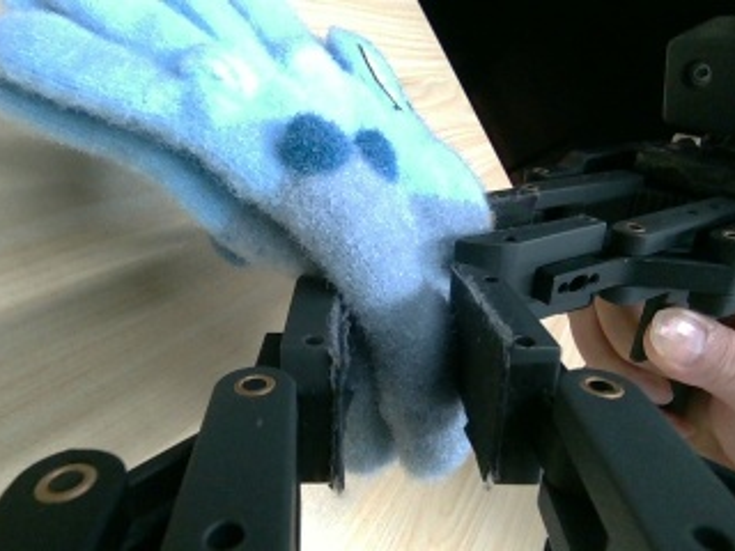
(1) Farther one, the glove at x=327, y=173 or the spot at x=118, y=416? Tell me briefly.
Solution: the spot at x=118, y=416
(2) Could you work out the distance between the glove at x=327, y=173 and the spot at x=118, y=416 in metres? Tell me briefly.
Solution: Approximately 0.083 metres.
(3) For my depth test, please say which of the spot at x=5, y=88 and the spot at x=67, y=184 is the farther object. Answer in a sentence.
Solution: The spot at x=67, y=184 is more distant.
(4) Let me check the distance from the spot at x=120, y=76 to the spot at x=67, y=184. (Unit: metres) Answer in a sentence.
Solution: That's roughly 0.071 metres.
